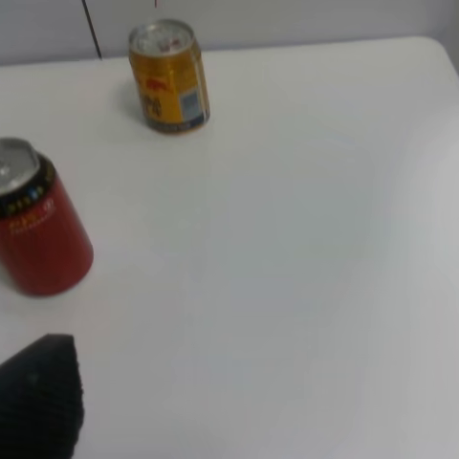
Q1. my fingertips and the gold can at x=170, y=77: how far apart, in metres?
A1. 0.444

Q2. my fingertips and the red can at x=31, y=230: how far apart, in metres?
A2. 0.325

